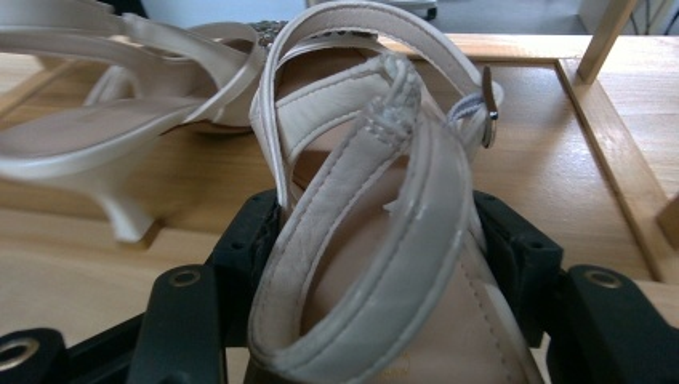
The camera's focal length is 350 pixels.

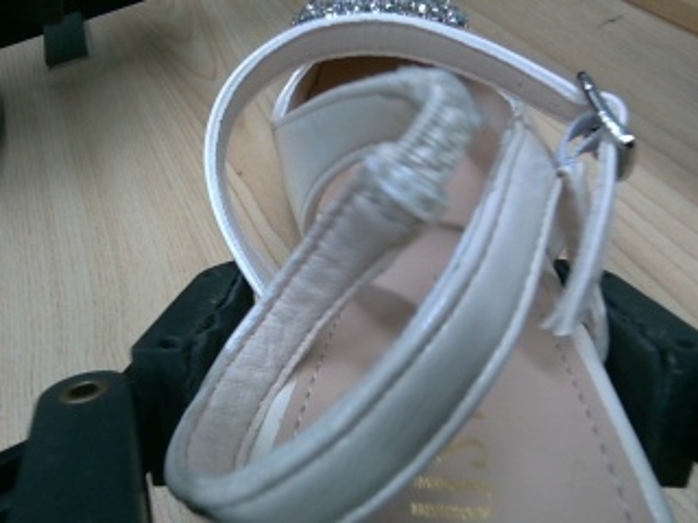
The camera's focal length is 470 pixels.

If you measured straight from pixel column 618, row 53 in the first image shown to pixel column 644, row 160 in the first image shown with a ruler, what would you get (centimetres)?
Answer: Roughly 14.2 centimeters
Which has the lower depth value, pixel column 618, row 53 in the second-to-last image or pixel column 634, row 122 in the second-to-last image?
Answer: Pixel column 634, row 122 in the second-to-last image
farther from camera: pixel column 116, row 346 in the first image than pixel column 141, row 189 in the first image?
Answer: No
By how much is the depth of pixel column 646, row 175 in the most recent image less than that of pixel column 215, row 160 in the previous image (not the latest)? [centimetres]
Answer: 6.0 centimeters
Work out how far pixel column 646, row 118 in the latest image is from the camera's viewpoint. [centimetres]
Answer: Roughly 17.0 centimeters
